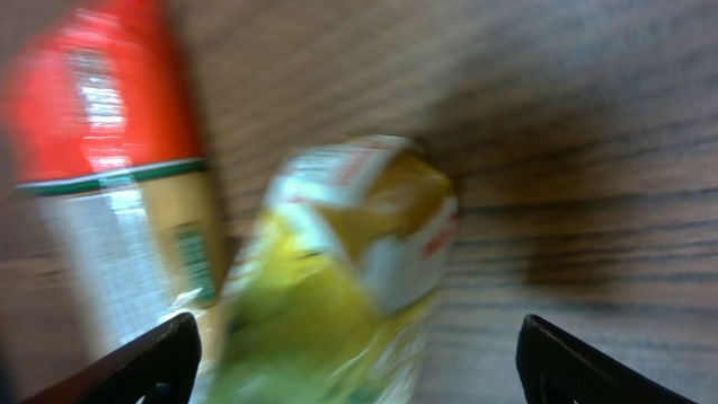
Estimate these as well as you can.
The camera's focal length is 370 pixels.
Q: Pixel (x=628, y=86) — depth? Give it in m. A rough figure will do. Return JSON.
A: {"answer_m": 0.09}
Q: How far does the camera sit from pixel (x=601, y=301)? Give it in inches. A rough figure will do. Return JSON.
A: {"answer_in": 4}
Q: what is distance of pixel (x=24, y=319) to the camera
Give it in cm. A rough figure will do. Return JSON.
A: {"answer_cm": 25}
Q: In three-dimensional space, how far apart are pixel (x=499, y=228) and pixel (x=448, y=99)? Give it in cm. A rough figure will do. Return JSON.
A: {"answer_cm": 4}
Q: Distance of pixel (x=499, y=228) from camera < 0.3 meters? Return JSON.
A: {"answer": true}
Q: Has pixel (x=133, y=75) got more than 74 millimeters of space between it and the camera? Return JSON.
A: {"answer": true}
